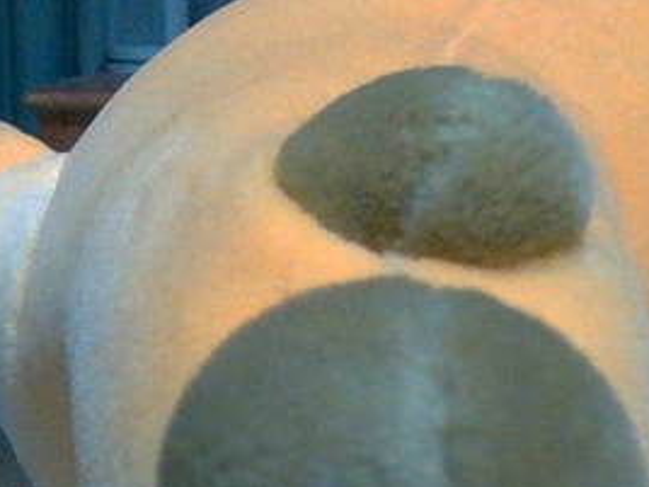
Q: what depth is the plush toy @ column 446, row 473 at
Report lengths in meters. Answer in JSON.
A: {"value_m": 0.049}
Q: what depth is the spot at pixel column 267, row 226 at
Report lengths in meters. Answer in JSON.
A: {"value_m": 0.065}
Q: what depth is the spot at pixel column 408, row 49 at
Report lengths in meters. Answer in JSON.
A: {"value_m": 0.103}
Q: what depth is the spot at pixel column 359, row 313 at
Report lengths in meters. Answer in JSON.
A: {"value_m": 0.056}
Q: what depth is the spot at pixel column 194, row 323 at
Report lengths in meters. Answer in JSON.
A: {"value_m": 0.062}
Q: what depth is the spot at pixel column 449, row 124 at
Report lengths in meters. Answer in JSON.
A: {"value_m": 0.062}
